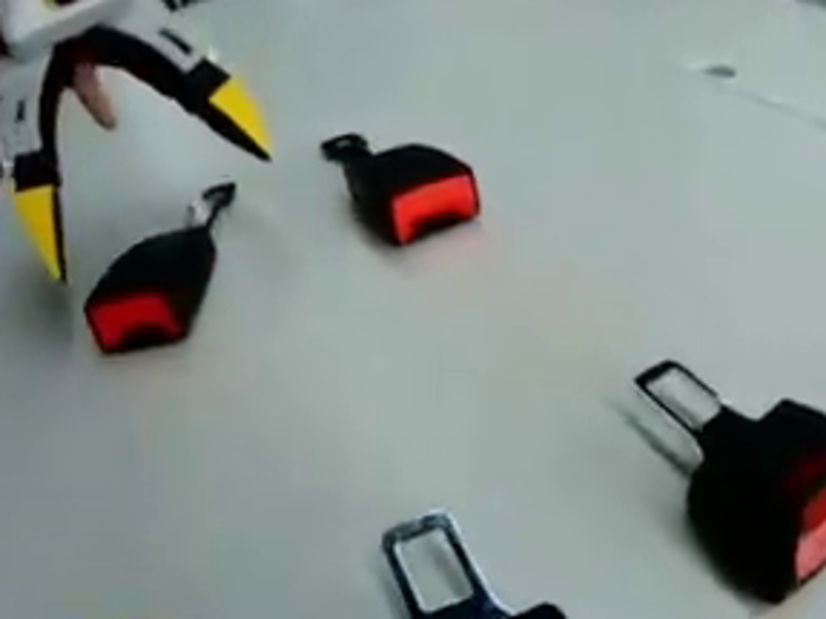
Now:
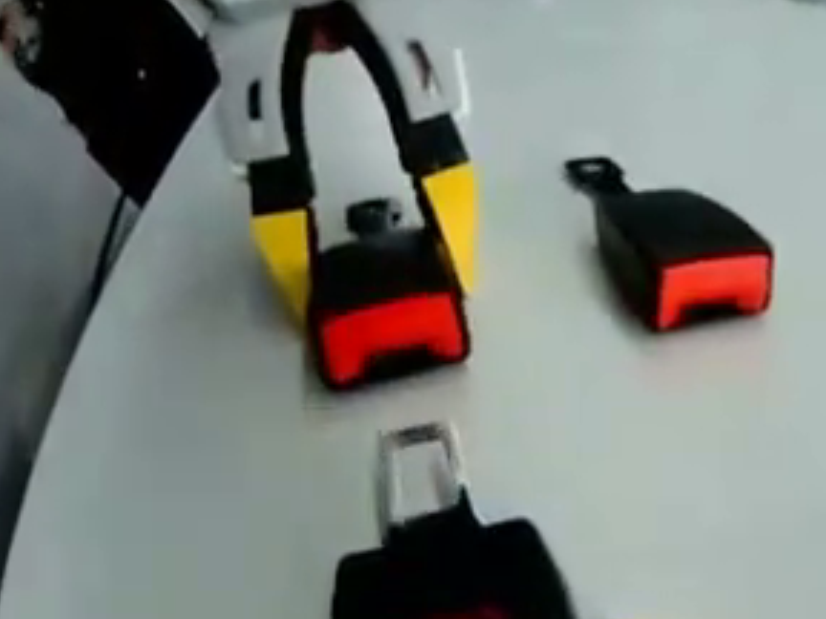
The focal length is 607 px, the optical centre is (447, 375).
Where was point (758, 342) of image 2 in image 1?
[483, 237]
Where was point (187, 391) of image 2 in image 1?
[68, 380]
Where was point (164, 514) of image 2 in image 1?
[78, 463]
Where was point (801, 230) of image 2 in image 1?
[514, 152]
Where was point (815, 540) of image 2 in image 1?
[532, 348]
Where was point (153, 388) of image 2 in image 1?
[40, 387]
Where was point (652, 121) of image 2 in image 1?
[391, 93]
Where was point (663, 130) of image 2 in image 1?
[401, 99]
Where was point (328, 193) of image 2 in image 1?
[135, 211]
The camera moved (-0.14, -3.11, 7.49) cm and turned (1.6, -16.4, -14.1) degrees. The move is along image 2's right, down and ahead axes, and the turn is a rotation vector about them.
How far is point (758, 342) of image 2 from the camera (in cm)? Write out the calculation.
Match in image 1: (483, 237)
Lens distortion: too large to triangulate
Depth ≈ 19.3 cm
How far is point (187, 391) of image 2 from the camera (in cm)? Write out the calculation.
Match in image 1: (68, 380)
Lens distortion: too large to triangulate
Depth ≈ 21.8 cm
